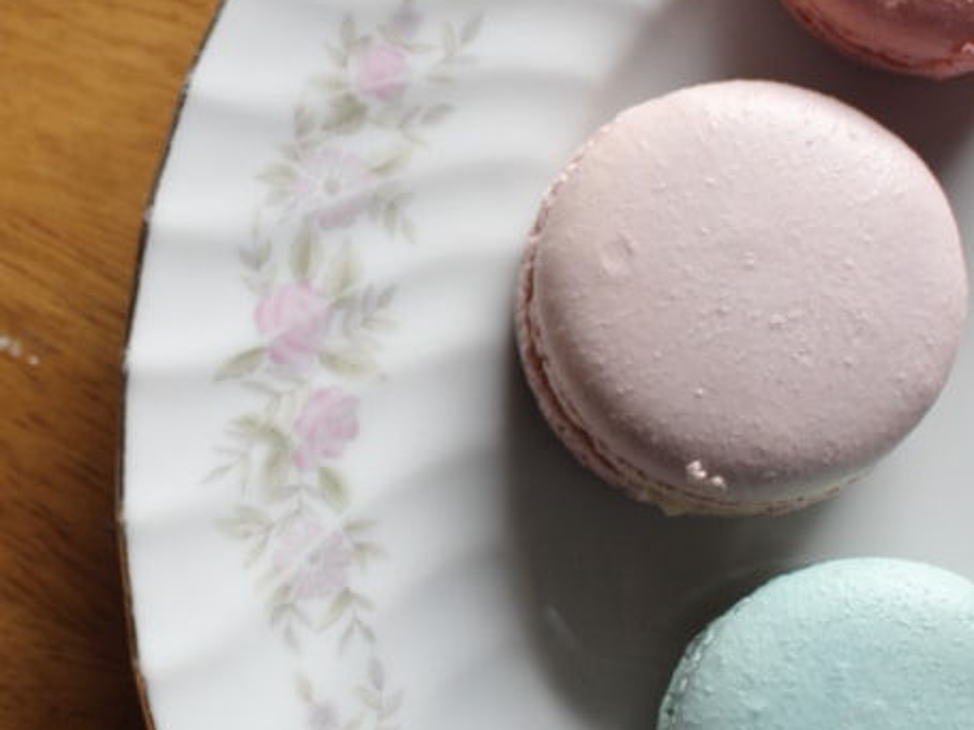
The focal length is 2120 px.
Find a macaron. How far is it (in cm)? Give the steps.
Location: (739, 296)
Endpoints: (534, 390), (949, 206)
Apparent size = √((949 − 534)² + (390 − 206)²) = 454 px
Physical size ≈ 4.5 cm
Depth = focal length × physical size / apparent size = 2120 × 4.5 / 454 = 21.0 cm
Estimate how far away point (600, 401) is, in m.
0.21
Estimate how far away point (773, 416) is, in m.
0.21
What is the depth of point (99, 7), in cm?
24.1
